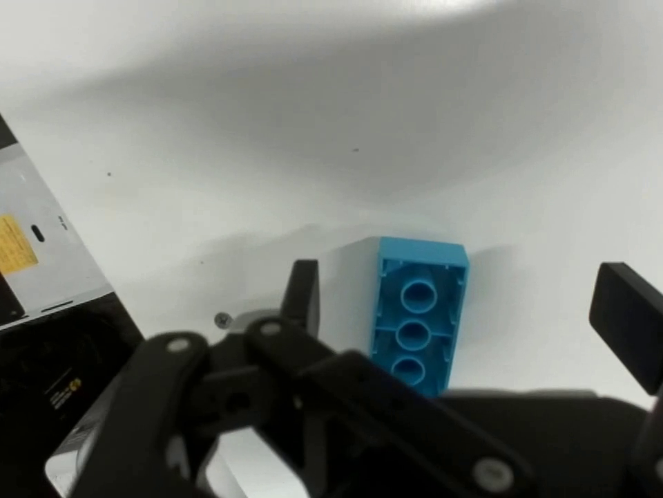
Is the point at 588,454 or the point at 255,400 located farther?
the point at 255,400

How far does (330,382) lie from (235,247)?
6.28 inches

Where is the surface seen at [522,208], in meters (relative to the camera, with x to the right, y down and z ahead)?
(0.088, -0.019, 0.230)

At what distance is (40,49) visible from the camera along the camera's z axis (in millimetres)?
214

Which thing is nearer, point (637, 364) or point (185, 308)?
point (637, 364)

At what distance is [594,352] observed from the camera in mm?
247

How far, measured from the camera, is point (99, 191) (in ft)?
0.768

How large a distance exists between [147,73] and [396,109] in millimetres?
104

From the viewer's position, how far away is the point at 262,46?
0.691 ft

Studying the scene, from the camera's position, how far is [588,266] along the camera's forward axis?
23.5cm

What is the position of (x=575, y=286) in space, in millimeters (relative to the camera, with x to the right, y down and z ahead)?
(118, 18, 238)

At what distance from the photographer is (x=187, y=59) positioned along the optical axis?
0.212 m

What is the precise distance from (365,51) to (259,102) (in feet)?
0.162

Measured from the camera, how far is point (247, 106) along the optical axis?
21.8 centimetres

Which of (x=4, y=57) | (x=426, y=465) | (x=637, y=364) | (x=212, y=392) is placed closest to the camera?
(x=426, y=465)

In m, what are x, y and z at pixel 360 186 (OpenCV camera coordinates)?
(0.013, -0.028, 0.229)

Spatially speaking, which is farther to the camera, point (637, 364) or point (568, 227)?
point (568, 227)

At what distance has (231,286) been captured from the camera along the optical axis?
24.6cm

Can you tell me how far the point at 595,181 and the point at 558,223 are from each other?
2.4 centimetres

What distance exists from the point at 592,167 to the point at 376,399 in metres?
0.186

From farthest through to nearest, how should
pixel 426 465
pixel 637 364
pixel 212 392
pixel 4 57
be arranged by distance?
pixel 4 57, pixel 637 364, pixel 212 392, pixel 426 465

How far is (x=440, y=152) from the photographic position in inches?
8.80

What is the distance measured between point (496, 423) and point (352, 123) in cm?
16.1
